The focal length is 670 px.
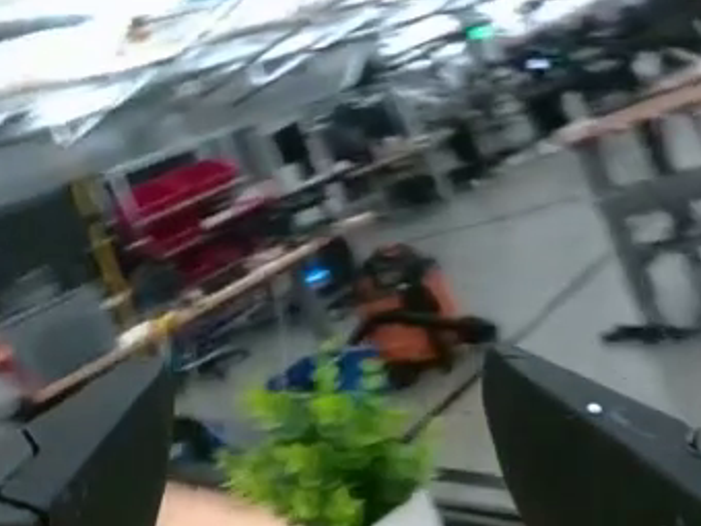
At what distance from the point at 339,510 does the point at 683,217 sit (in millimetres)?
2681

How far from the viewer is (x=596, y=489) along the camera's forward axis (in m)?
0.080

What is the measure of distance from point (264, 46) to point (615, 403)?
4.746 metres

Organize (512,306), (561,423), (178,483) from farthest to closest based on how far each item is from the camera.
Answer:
(512,306), (178,483), (561,423)

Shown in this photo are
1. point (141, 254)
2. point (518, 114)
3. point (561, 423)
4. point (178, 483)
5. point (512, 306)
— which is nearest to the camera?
point (561, 423)

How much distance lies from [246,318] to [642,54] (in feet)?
9.195

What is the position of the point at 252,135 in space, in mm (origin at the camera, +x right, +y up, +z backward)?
(-690, 887, -4581)

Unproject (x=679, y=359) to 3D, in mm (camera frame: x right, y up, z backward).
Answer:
(1045, -311, -2291)

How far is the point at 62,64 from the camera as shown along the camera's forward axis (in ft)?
12.763

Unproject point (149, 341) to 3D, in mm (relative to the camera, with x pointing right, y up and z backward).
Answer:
(-775, -301, -2495)

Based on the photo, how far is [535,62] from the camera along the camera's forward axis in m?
4.381

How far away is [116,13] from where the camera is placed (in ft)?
12.735

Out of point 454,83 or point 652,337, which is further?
point 454,83

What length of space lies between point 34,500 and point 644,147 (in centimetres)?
309.8

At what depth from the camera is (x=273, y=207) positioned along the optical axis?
4096 millimetres

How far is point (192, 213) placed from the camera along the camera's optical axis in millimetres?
3907

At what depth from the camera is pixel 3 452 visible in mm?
65

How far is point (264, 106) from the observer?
4.630 meters

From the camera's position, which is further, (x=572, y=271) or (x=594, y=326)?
(x=572, y=271)

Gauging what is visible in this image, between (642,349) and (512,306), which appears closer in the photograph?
(642,349)

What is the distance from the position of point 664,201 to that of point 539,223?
1.461 meters

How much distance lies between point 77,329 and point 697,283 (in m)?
2.344

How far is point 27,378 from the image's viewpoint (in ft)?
7.224
